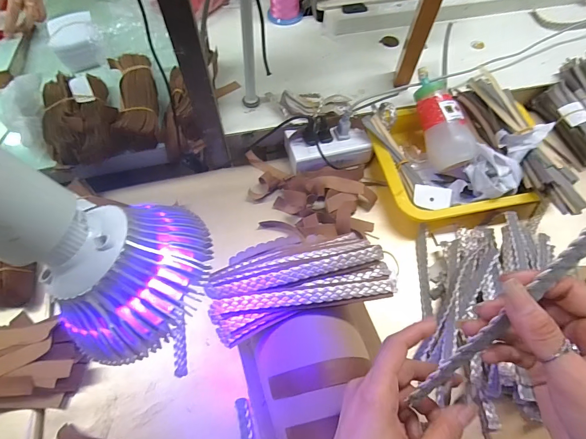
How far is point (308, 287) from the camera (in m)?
0.31
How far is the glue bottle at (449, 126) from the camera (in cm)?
51.6
